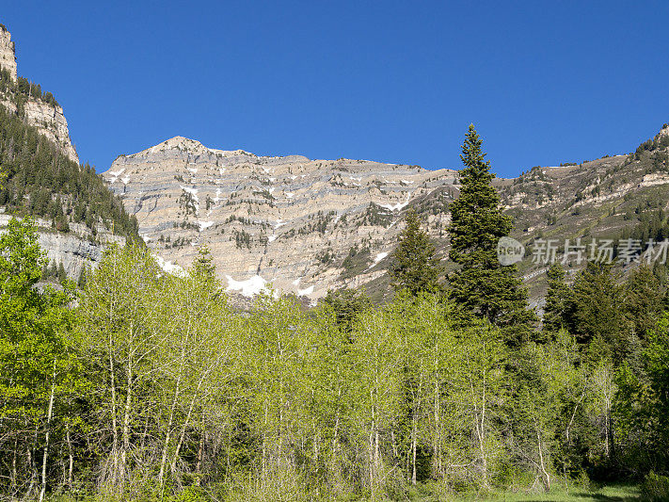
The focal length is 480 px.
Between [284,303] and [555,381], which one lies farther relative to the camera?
[555,381]

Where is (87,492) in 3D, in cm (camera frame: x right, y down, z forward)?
(-1156, 1125, 2220)

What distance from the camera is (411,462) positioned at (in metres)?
32.2

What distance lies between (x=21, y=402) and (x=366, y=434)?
16.4 m

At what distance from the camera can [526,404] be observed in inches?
1307

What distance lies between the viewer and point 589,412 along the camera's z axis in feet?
135

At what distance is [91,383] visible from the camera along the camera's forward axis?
65.2 feet

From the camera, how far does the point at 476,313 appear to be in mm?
34739

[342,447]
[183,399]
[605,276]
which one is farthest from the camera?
[605,276]

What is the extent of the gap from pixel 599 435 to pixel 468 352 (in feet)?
65.2

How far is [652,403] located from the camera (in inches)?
1268

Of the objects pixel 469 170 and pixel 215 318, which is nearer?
pixel 215 318

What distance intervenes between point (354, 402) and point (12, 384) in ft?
50.4

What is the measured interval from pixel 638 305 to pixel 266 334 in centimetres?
5726

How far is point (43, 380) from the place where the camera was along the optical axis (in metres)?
21.0

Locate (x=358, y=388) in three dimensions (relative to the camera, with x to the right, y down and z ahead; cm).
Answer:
(121, 710, 2472)

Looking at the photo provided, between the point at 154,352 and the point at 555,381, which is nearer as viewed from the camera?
the point at 154,352

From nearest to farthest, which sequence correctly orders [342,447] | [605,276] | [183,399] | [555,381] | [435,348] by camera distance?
1. [183,399]
2. [342,447]
3. [435,348]
4. [555,381]
5. [605,276]

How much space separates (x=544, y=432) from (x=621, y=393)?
6.45 meters

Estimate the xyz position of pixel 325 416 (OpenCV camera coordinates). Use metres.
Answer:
(-0.50, 8.69, 25.09)

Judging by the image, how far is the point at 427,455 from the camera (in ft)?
106

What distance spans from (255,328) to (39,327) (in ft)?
41.8

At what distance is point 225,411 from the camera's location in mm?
22428
